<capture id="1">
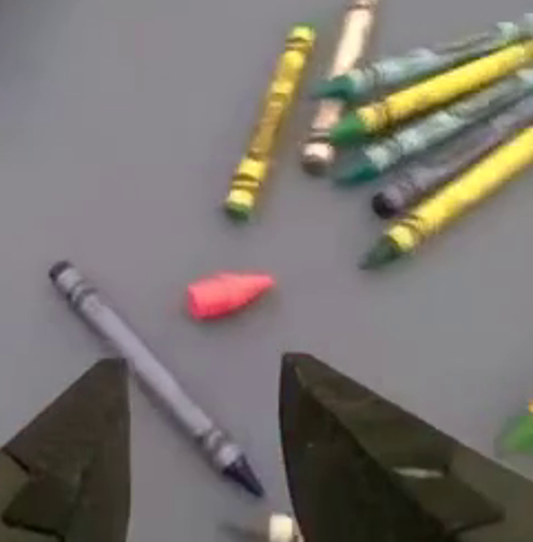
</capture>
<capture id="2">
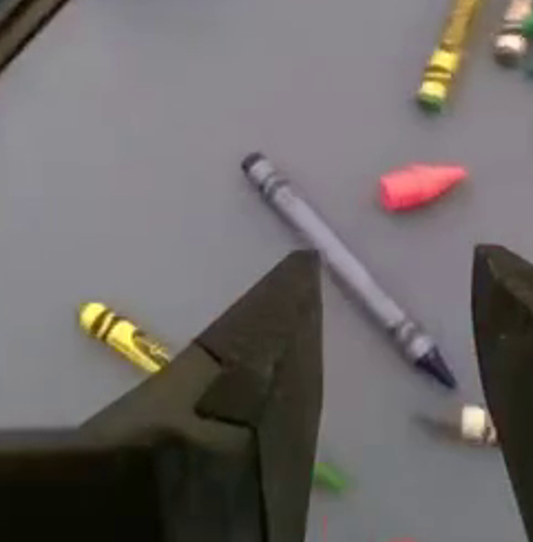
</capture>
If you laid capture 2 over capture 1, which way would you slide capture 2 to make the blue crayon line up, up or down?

down

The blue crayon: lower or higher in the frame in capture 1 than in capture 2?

lower

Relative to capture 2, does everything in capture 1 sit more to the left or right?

left

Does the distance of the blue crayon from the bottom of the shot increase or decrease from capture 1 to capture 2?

increase

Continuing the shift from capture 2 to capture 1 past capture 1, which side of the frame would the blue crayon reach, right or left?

left

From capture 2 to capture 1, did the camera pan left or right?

right

